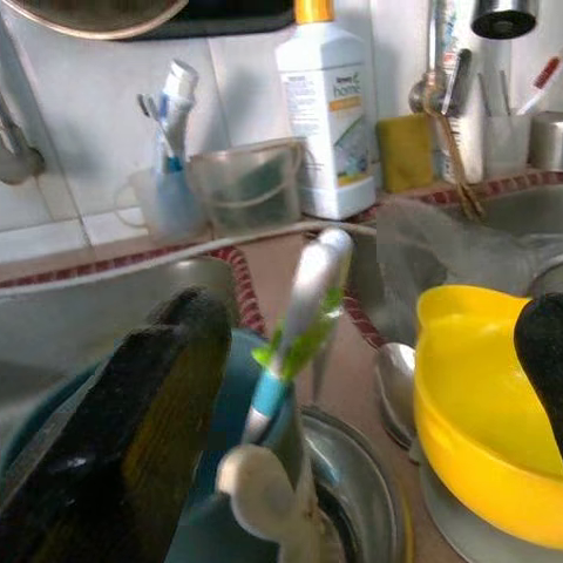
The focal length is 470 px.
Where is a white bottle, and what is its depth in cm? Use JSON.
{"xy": [321, 61], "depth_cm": 46.5}
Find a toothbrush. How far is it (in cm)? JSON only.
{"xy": [545, 79], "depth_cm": 58.6}
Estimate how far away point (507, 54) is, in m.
0.61
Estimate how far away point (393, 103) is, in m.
0.60
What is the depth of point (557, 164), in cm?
62.2
